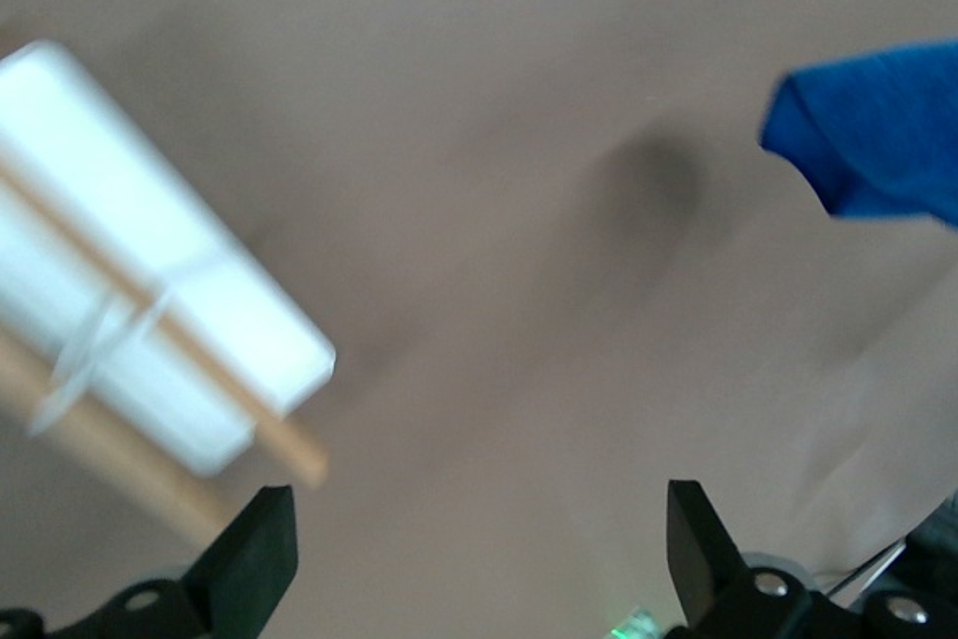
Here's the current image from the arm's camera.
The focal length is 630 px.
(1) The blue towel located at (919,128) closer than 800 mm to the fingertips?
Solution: yep
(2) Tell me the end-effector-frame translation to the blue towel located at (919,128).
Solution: right by 227 mm, up by 116 mm and forward by 189 mm
